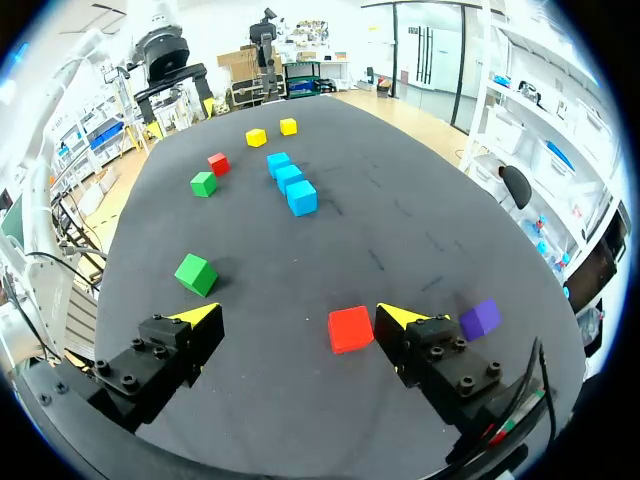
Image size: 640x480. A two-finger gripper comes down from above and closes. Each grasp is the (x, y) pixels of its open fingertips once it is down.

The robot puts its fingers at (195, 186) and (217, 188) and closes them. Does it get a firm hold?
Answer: Yes

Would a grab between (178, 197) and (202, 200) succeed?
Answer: No

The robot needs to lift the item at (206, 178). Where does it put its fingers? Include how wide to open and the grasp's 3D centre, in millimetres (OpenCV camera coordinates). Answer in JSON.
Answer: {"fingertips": [[190, 192], [221, 182]], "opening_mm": 58, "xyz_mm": [-168, -77, 318]}

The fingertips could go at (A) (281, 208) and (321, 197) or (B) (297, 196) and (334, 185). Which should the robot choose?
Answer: A

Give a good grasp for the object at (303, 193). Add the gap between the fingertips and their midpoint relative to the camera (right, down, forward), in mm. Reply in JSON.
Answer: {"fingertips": [[282, 209], [320, 197]], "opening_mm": 53, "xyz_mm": [-7, -40, 274]}

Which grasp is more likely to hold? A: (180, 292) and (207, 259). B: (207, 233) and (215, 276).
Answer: A

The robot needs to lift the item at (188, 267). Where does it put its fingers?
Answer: [[173, 302], [209, 249]]

